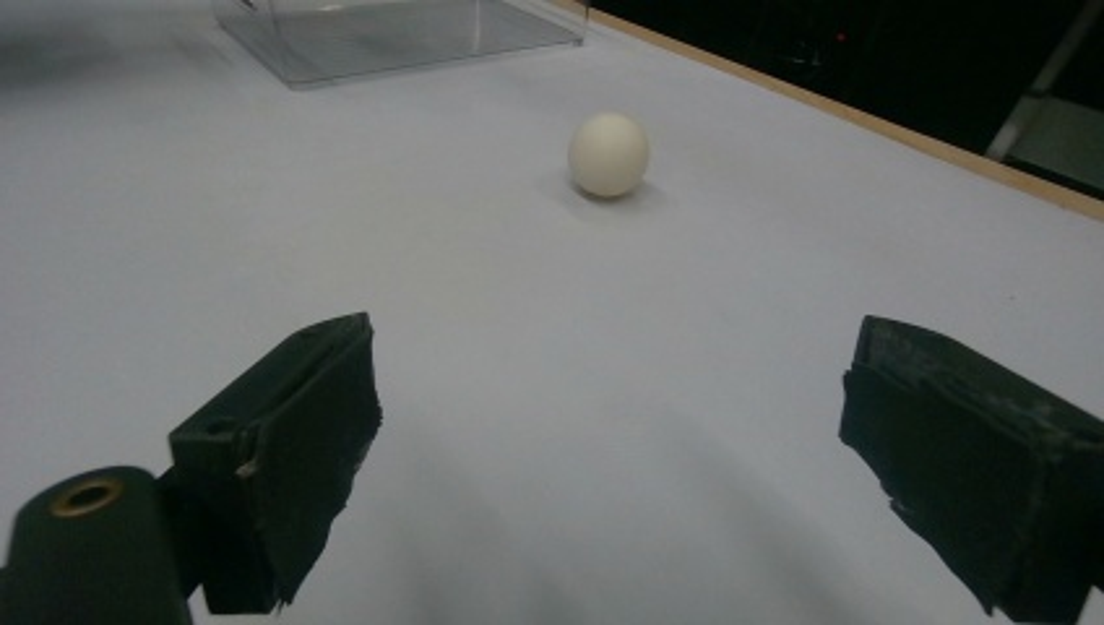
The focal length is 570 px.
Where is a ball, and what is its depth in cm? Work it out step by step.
Position in the image: (607, 154)
Opposite edges: (609, 113), (609, 199)
Size in pixels = 199 − 113 = 86 px
Actual size ≈ 4.0 cm
Distance from the camera = focal length × actual size / size in pixels = 570 × 4.0 / 86 = 26.5 cm
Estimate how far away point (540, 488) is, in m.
0.159
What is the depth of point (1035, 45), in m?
1.150
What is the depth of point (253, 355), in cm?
18.6
